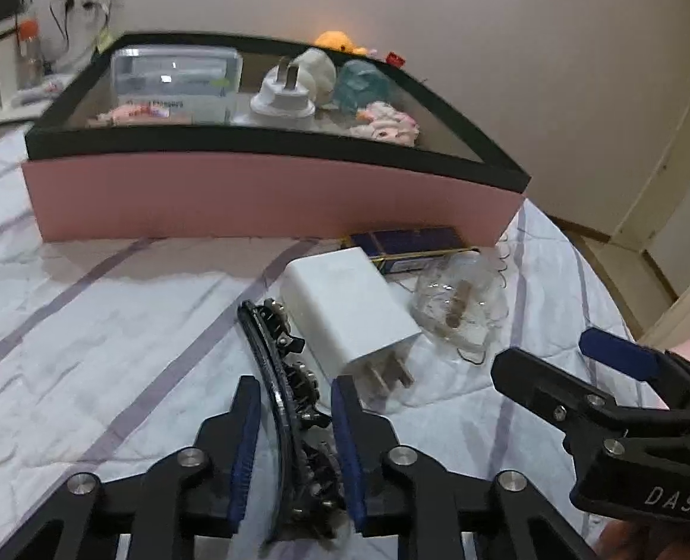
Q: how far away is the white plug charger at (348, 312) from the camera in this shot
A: 13.9 cm
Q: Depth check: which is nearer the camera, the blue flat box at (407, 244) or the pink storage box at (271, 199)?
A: The pink storage box
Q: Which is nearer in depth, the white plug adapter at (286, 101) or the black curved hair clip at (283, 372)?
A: The black curved hair clip
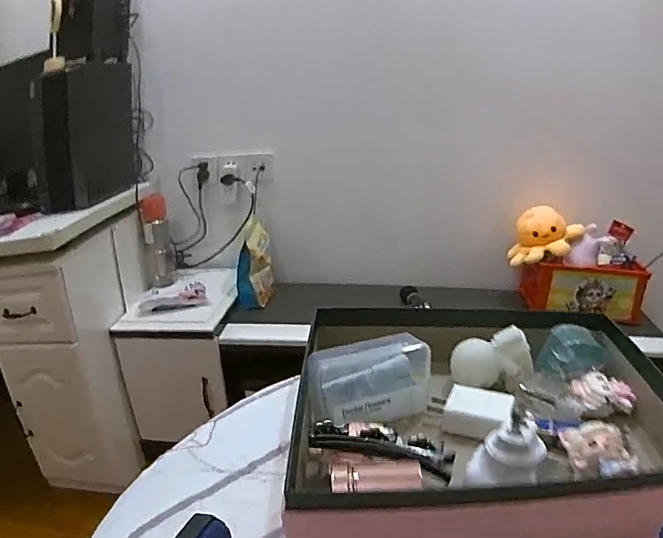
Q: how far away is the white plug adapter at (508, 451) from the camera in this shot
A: 28.5 cm
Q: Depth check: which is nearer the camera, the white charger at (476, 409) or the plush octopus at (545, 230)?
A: The white charger
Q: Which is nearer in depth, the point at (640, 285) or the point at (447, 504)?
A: The point at (447, 504)
